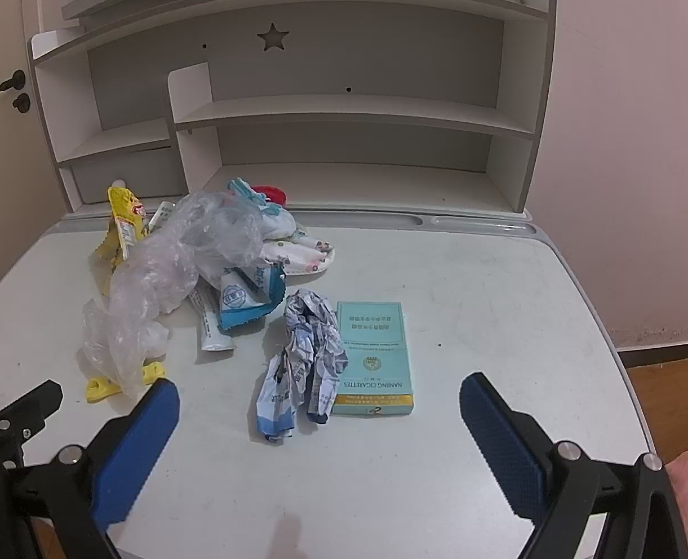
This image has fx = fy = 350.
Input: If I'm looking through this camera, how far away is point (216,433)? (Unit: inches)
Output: 8.6 in.
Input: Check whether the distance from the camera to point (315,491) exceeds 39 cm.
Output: No.
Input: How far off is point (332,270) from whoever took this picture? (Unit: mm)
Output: 358 mm.
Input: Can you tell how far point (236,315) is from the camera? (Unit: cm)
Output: 28.8 cm.
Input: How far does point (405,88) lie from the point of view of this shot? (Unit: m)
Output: 0.502 m.
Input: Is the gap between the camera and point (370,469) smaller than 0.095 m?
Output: No.
